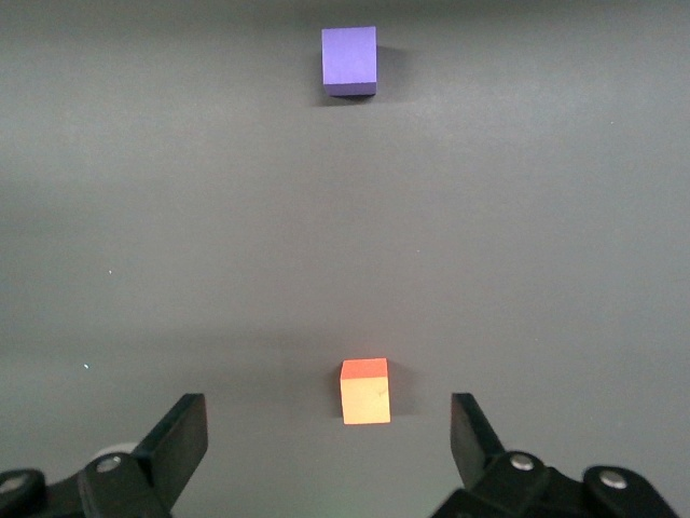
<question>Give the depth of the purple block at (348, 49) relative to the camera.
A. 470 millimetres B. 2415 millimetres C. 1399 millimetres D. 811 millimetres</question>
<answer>A.</answer>
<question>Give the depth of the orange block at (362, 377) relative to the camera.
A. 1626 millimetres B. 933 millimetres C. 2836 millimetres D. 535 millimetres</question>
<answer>D.</answer>
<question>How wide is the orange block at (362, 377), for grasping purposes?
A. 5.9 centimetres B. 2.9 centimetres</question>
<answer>A.</answer>
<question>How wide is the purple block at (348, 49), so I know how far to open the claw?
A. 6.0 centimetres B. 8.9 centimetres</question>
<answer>A.</answer>
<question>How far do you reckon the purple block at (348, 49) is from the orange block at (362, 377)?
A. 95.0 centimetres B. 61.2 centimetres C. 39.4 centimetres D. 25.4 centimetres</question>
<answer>C.</answer>
